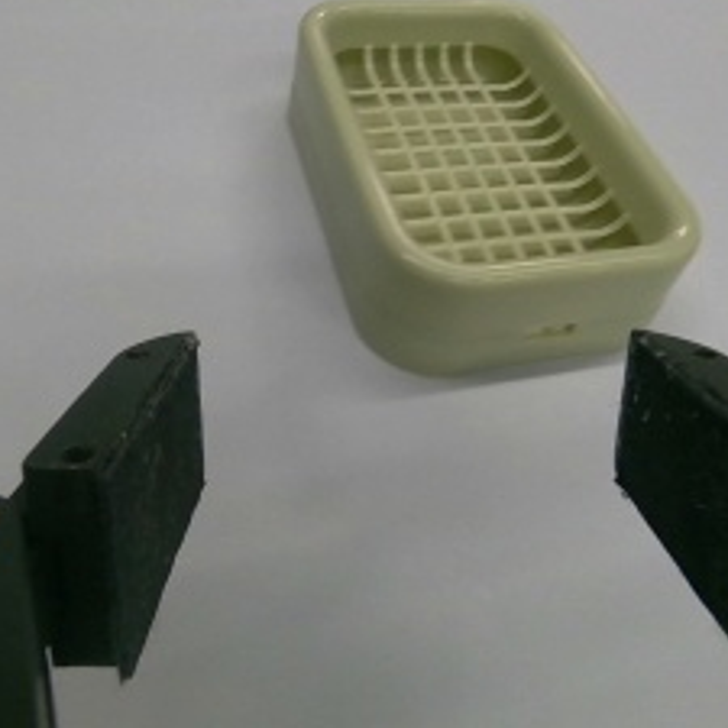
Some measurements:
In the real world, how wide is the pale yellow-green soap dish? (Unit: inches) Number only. 3.5
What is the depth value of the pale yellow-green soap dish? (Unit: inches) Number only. 7.4
